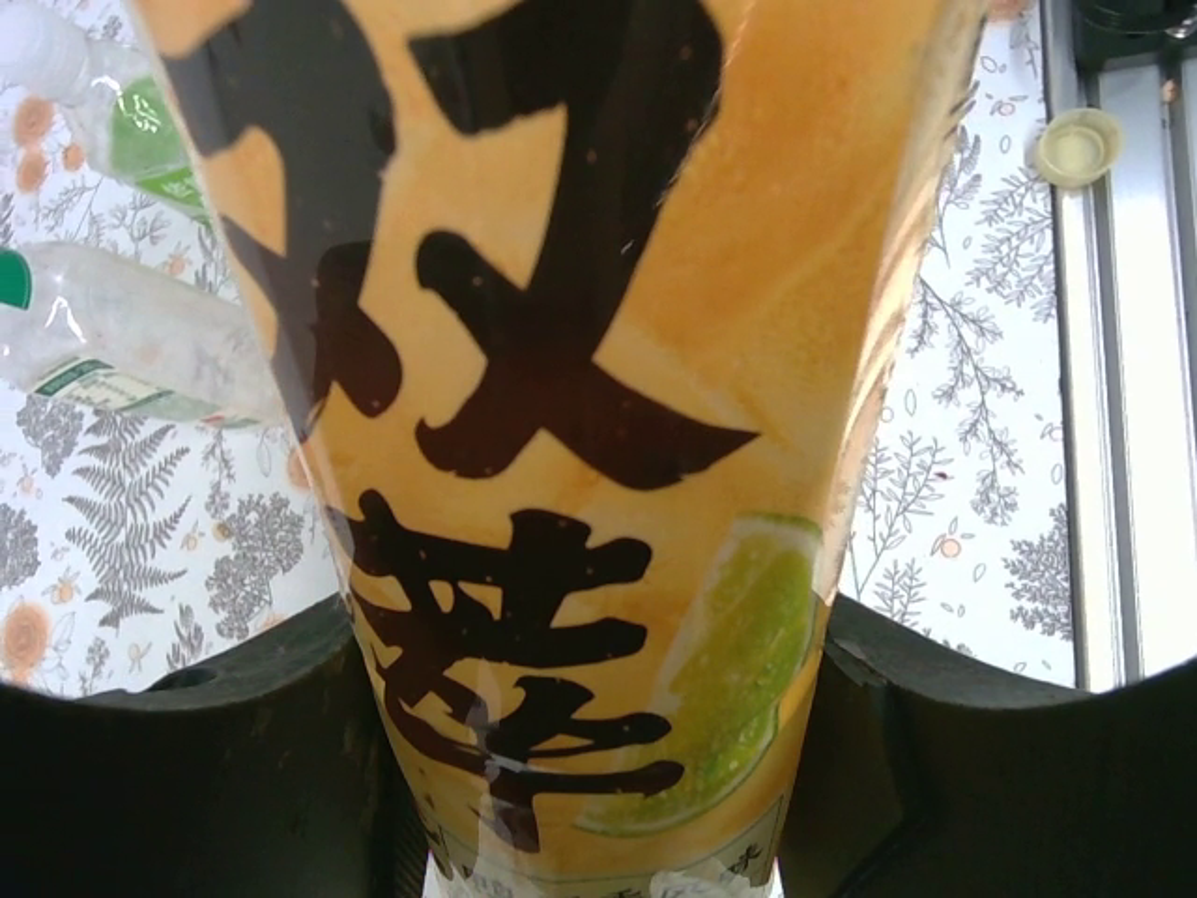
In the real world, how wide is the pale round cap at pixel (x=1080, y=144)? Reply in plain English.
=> About 32 millimeters across.
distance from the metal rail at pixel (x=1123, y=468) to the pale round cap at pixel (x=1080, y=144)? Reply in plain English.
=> Approximately 141 millimeters.
